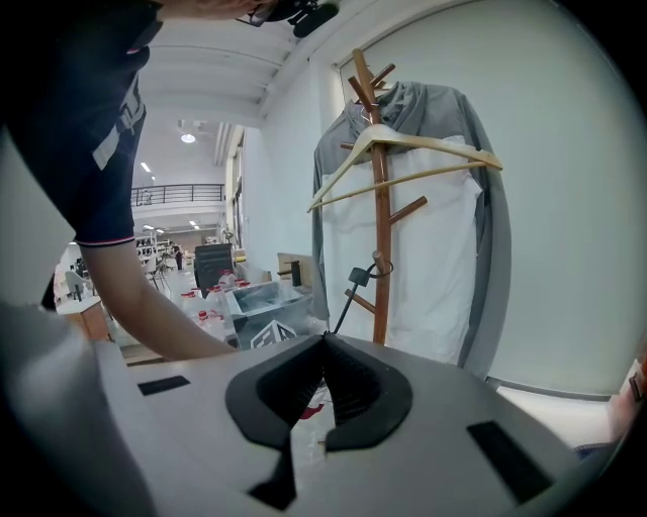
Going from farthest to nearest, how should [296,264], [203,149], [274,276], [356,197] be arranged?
[203,149] → [274,276] → [296,264] → [356,197]

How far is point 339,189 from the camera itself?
42.4cm

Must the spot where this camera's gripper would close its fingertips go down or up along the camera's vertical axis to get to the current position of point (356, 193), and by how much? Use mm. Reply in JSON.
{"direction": "up", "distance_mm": 200}

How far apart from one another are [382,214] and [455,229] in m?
0.15

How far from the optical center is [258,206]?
180.6 cm

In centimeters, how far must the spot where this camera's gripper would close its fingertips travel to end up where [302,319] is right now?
72.5

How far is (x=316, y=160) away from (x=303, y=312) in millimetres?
695

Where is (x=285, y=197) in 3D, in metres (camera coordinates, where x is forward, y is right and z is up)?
(1.173, -0.316, 0.509)

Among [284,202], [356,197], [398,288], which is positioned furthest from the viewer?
[284,202]

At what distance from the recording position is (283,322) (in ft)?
2.29

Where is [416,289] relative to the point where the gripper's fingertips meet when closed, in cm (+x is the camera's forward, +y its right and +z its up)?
(19.3, 20.5, -1.1)

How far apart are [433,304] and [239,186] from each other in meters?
5.17

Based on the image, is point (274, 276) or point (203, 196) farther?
point (203, 196)

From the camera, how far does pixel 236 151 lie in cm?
441.2

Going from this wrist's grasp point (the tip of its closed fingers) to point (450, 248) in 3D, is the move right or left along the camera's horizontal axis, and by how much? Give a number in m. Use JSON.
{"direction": "right", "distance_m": 0.246}

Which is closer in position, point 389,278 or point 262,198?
point 389,278

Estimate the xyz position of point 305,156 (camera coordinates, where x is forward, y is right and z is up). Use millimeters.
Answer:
(894, -123, 687)

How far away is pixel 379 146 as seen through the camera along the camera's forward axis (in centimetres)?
28.1

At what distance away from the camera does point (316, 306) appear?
0.55 metres

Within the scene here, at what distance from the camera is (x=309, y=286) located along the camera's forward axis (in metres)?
0.97

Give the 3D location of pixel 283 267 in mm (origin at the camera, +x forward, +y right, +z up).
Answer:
(1286, -351, -62)

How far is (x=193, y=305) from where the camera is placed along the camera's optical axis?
1.07m

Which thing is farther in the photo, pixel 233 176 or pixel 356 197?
pixel 233 176

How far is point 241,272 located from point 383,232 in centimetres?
227.8

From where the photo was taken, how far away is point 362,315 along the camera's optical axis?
1.493 feet

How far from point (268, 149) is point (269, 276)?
1.44m

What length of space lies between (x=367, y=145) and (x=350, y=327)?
0.50 m
